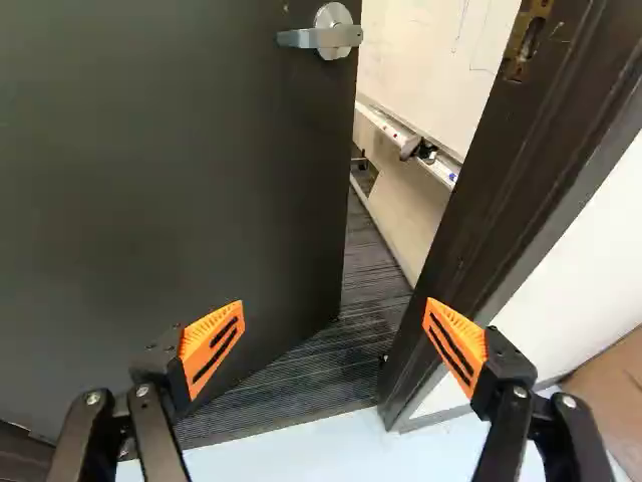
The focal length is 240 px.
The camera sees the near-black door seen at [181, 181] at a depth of 41.7 cm.
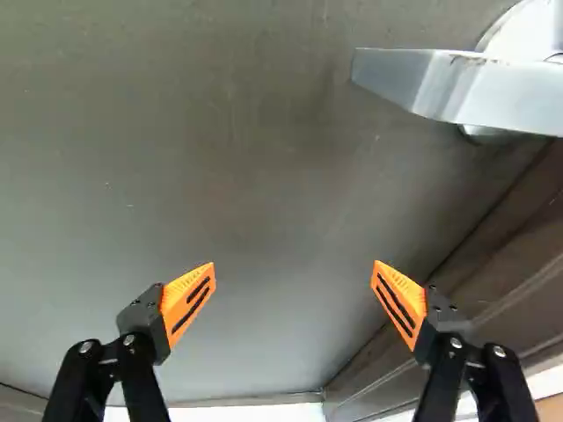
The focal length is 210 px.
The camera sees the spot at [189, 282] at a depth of 14.9 cm.
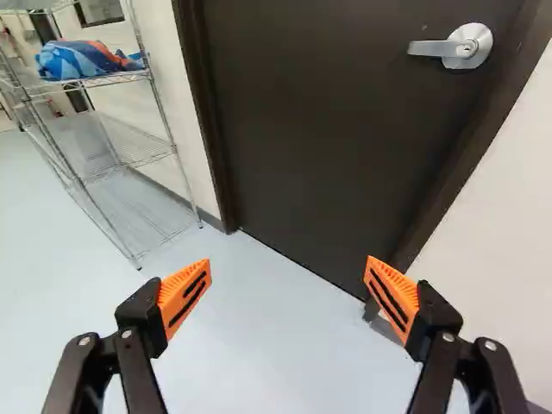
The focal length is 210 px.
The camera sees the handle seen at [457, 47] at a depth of 37.0 cm.
